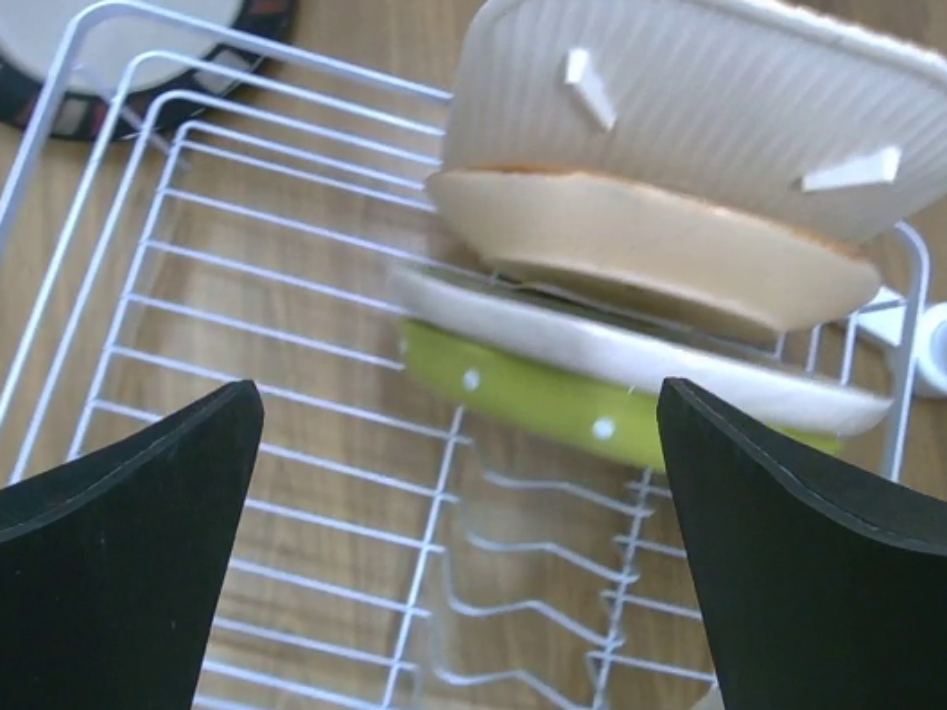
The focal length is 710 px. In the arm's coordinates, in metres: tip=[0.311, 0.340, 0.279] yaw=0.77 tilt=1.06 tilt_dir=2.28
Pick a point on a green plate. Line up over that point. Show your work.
Green plate: at (623, 416)
Spot straight below the gripper: (422, 422)
Offset right in the picture ≈ 0.057 m
Offset up in the picture ≈ -0.003 m
Picture right, in the arm's axes = (cos(yaw), sin(yaw)) = (cos(0.77), sin(0.77)) = (0.718, 0.696)
Picture up, in the arm's axes = (-sin(yaw), cos(yaw)) = (-0.696, 0.718)
Move = offset right * picture right + offset up * picture up = 0.057 * (0.718, 0.696) + (-0.003) * (-0.696, 0.718) = (0.043, 0.038) m
Target = tip + move = (0.311, 0.340) + (0.043, 0.038) = (0.354, 0.378) m
Length of the move = sqrt(0.043^2 + 0.038^2) = 0.057 m
Lined up already (within 0.02 m)? 0.057 >= 0.02, so no
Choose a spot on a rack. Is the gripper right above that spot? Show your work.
Rack: at (139, 226)
Spot straight below the gripper: (422, 422)
Offset right in the picture ≈ -0.164 m
Offset up in the picture ≈ 0.112 m
Picture right, in the arm's axes = (cos(yaw), sin(yaw)) = (cos(0.77), sin(0.77)) = (0.718, 0.696)
Picture up, in the arm's axes = (-sin(yaw), cos(yaw)) = (-0.696, 0.718)
Move = offset right * picture right + offset up * picture up = -0.164 * (0.718, 0.696) + 0.112 * (-0.696, 0.718) = (-0.196, -0.034) m
Target = tip + move = (0.311, 0.340) + (-0.196, -0.034) = (0.115, 0.306) m
Length of the move = sqrt((-0.196)^2 + (-0.034)^2) = 0.199 m
Lined up (within 0.02 m)? 0.199 >= 0.02, so no
